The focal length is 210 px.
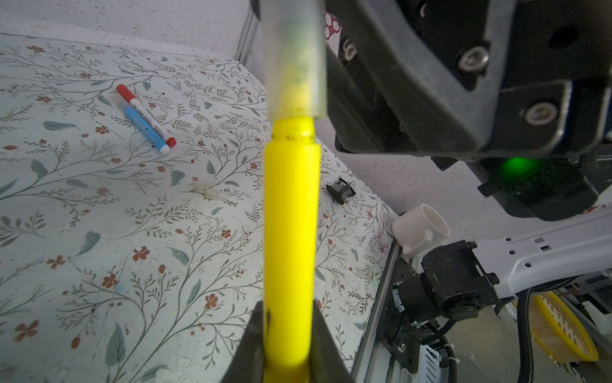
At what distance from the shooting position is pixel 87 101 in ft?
1.123

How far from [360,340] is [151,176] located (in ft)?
1.260

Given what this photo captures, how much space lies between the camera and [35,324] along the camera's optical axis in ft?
0.590

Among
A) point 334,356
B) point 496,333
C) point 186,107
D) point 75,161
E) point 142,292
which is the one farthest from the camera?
point 496,333

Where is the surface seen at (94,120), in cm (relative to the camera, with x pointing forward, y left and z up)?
(32.7, 29.5, 9.8)

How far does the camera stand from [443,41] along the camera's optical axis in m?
0.071

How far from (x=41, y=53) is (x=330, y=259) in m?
0.589

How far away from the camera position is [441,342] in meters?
0.385

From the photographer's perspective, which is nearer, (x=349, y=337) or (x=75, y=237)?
(x=75, y=237)

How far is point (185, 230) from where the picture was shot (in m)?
0.290

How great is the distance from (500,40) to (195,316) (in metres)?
0.296

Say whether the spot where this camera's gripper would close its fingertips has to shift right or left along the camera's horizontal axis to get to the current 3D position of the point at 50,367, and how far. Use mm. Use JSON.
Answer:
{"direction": "left", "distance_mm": 188}

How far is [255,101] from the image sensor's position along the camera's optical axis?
2.030 ft

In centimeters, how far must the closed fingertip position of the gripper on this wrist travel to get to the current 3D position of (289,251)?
5.1

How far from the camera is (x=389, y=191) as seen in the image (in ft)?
2.115

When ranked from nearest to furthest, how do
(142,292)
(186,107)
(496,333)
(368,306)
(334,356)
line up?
1. (334,356)
2. (142,292)
3. (368,306)
4. (186,107)
5. (496,333)

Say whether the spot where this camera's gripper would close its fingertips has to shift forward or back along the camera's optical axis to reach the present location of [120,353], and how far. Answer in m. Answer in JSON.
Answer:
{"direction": "forward", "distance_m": 0.100}

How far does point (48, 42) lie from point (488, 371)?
3.206ft

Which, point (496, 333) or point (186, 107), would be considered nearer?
point (186, 107)

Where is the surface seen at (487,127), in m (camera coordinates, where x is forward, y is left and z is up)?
(0.070, -0.065, 0.019)

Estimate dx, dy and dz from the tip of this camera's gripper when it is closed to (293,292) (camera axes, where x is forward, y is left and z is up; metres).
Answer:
(-0.035, -0.002, 0.024)

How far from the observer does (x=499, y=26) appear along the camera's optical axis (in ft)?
0.214

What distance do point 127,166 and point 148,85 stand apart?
21.8 cm

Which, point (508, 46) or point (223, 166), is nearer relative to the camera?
point (508, 46)

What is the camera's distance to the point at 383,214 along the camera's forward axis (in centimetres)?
57.0

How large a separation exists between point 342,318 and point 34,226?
38.5cm

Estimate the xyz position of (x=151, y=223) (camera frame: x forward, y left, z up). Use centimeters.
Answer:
(27.5, 17.5, -4.1)
